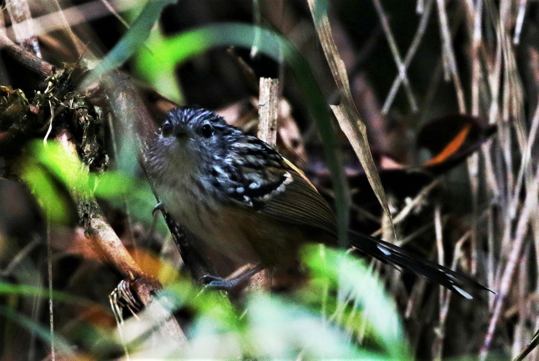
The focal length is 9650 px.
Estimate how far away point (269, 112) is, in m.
3.72
